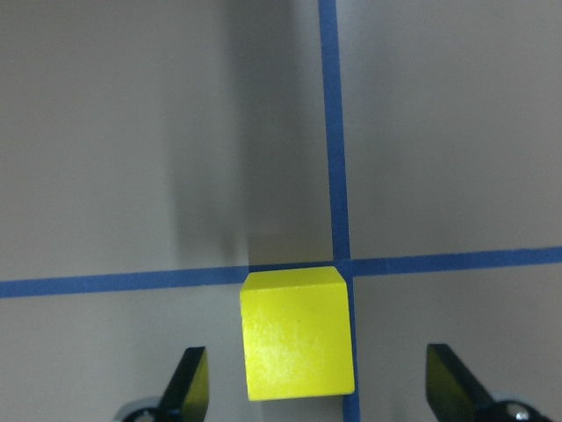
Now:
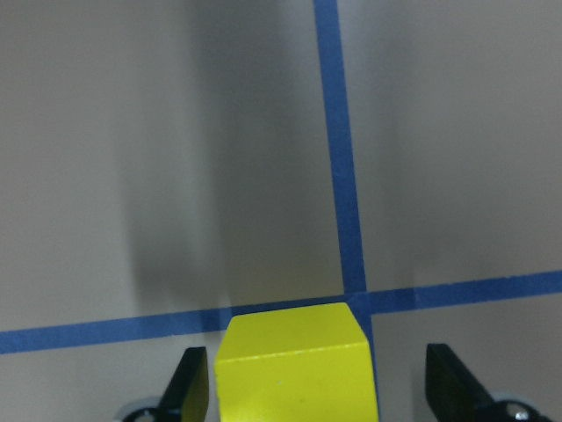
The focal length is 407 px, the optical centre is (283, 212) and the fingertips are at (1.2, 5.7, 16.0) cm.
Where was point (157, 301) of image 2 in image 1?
[193, 258]
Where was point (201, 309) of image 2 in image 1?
[226, 266]
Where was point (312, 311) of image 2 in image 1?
[309, 271]
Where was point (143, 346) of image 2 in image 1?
[181, 293]
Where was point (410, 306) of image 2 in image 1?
[382, 272]
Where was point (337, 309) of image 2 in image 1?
[327, 269]
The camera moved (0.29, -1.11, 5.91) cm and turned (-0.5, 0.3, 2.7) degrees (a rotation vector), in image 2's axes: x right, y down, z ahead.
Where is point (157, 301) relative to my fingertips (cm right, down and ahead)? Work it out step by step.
Same point in image 1: (193, 258)
Lens distortion: small
Corrected for the turn = (193, 258) rotated by (0.5, -0.3, -2.7) degrees = (193, 259)
Disparity in y = 259 - 301 = -42 px
Pixels from centre = 259 - 212 = 47 px
Depth = (focal length × move down - pixels from centre × move ahead) / disparity = (407 × (-1.11) - 47 × 5.91) / (-42) = (-451.77 - 277.77) / (-42) = -729.54 / (-42) = 17.4 cm
Right of the camera = (x - centre x) × depth / focal length = (157 - 283) × 17.4 / 407 = -5.4 cm
Down from the camera = (y - centre y) × depth / focal length = (301 - 212) × 17.4 / 407 = 3.8 cm
From the fingertips = (right, down, depth) - fingertips = (-5.4, 3.8, 17.4) - (1.2, 5.7, 16.0) = (-6.6, -1.9, 1.4) cm
Between the fingers? no
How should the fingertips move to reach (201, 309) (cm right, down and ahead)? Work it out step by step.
Same point in image 1: (226, 266)
Lens distortion: small
Corrected for the turn = (226, 266) rotated by (0.5, -0.3, -2.7) degrees = (226, 265)
Disparity in y = 265 - 309 = -44 px
Pixels from centre = 265 - 212 = 53 px
Depth = (focal length × move down - pixels from centre × move ahead) / disparity = (407 × (-1.11) - 53 × 5.91) / (-44) = (-451.77 - 313.23) / (-44) = -765 / (-44) = 17.4 cm
Right of the camera = (x - centre x) × depth / focal length = (201 - 283) × 17.4 / 407 = -3.5 cm
Down from the camera = (y - centre y) × depth / focal length = (309 - 212) × 17.4 / 407 = 4.1 cm
From the fingertips = (right, down, depth) - fingertips = (-3.5, 4.1, 17.4) - (1.2, 5.7, 16.0) = (-4.7, -1.6, 1.4) cm
Between the fingers? no
